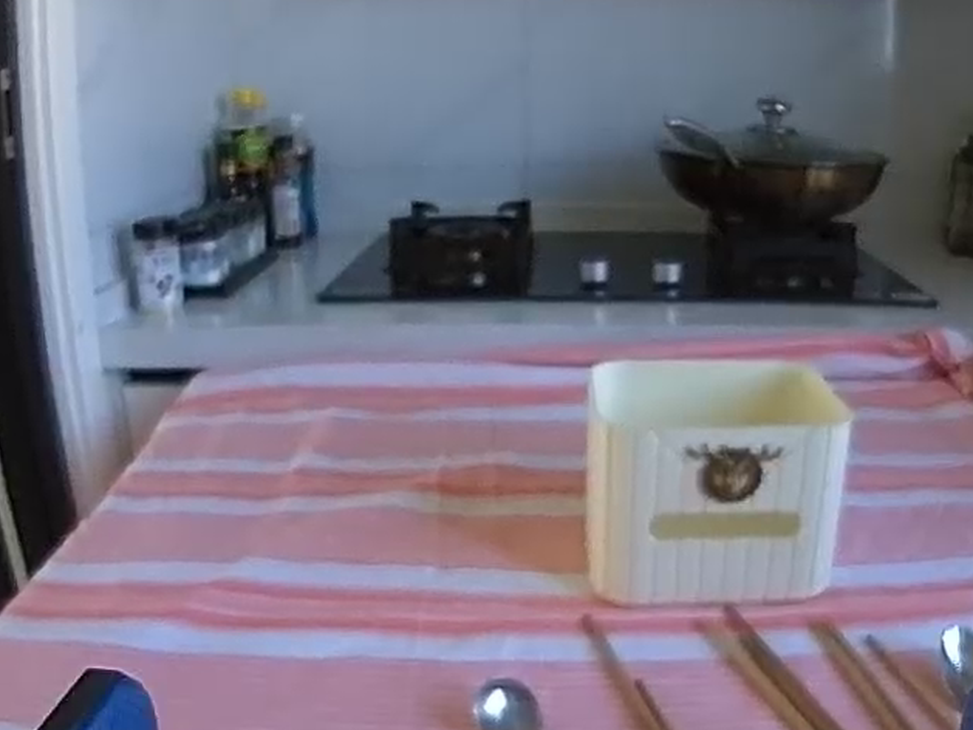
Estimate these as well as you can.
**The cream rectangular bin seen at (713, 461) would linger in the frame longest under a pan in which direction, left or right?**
Right

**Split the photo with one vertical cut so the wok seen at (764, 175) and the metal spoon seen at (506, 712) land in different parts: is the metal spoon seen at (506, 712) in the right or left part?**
Left

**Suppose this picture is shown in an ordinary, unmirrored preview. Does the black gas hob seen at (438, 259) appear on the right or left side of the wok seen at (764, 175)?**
Left

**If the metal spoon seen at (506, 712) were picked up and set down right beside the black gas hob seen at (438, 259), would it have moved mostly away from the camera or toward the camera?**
Away from the camera

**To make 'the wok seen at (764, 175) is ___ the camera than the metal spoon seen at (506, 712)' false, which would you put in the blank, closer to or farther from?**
Closer to

